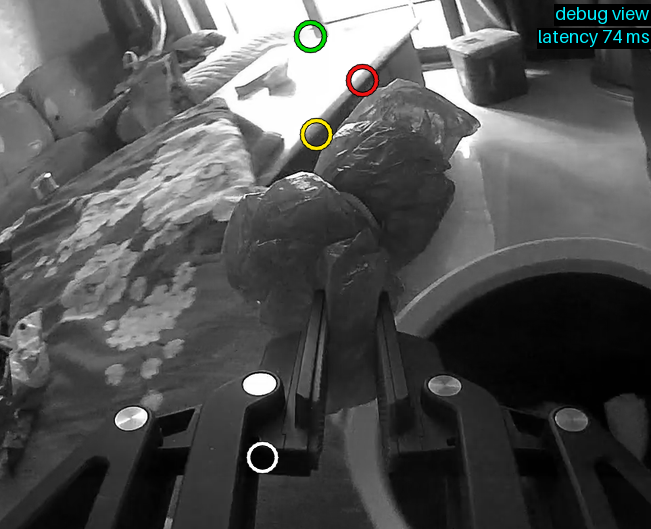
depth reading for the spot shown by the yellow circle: 859 mm
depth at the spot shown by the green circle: 2087 mm
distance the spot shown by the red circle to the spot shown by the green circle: 1355 mm
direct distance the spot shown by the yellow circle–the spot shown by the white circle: 848 mm
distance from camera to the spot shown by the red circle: 1006 mm
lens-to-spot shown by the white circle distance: 71 mm
